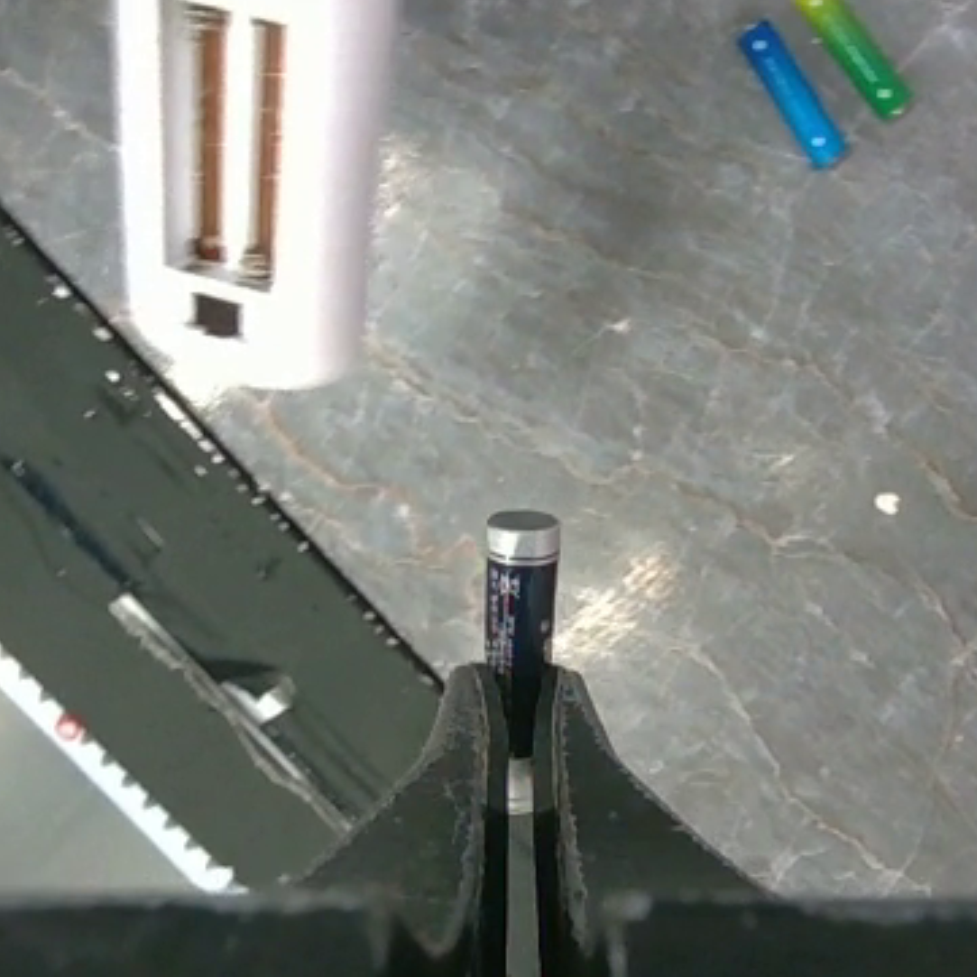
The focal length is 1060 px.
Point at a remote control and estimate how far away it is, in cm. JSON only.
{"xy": [339, 201], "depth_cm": 17.7}
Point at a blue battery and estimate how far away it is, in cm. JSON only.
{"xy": [788, 90], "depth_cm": 29.2}
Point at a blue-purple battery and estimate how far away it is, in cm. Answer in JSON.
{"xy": [518, 602], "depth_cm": 14.0}
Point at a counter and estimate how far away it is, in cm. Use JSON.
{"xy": [761, 577], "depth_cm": 34.0}
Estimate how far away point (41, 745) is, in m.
0.392
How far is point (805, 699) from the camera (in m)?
0.348
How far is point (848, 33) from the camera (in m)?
0.286
